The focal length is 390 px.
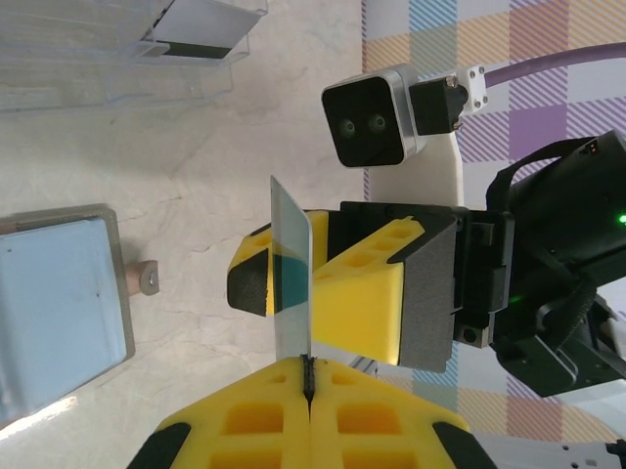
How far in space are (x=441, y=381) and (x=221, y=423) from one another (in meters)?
0.791

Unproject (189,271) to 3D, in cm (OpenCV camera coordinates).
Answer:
(-9.8, 2.9, 31.9)

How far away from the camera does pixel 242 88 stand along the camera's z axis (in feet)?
1.250

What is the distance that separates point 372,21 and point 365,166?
2.391ft

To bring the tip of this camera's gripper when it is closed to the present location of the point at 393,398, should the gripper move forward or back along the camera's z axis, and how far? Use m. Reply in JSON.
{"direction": "back", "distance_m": 0.023}

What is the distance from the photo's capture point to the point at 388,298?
121mm

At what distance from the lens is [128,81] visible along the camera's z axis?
0.862 ft

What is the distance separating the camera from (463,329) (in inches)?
6.71

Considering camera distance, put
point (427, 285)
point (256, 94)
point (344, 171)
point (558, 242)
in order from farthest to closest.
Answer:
1. point (344, 171)
2. point (256, 94)
3. point (558, 242)
4. point (427, 285)

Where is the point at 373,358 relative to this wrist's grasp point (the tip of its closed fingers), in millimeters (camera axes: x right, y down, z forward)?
(20, 4, 31)

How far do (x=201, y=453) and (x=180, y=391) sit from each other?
0.285 meters

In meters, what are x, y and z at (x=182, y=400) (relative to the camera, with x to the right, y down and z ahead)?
(-0.102, 0.134, 0.312)

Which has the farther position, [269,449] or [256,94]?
[256,94]

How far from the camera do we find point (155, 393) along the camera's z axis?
286 millimetres

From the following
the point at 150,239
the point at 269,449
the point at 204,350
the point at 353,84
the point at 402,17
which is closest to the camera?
the point at 269,449

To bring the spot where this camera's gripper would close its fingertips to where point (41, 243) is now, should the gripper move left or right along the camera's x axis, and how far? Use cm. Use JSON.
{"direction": "left", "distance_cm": 14.3}

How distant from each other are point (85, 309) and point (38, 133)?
10.3 centimetres

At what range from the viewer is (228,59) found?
355 mm

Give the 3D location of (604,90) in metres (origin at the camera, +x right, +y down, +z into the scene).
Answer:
(0.485, -0.237, 0.620)

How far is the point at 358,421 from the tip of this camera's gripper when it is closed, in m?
0.024

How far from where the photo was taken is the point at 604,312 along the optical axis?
0.265 metres

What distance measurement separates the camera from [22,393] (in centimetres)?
19.5

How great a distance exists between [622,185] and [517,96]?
1.950 feet

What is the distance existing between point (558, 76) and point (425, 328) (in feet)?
2.327

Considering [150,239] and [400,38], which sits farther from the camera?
[400,38]

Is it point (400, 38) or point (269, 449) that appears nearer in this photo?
point (269, 449)

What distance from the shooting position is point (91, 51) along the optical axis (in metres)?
0.237
